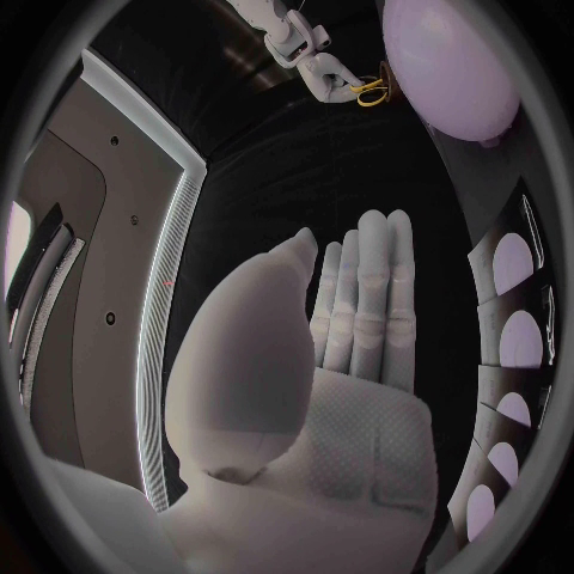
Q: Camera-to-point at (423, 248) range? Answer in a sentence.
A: The distance from the camera to the point at (423, 248) is 48.2 cm.
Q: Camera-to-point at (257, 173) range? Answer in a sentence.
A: The distance from the camera to the point at (257, 173) is 99.1 cm.
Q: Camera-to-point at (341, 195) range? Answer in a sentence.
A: The distance from the camera to the point at (341, 195) is 68.0 cm.
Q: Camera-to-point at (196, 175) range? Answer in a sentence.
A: The distance from the camera to the point at (196, 175) is 133.3 cm.
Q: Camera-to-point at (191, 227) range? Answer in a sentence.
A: The distance from the camera to the point at (191, 227) is 129.0 cm.
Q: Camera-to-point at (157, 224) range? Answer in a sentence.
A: The distance from the camera to the point at (157, 224) is 105.5 cm.
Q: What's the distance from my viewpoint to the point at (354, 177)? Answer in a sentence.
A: Looking through the camera, the point at (354, 177) is about 66.4 cm away.
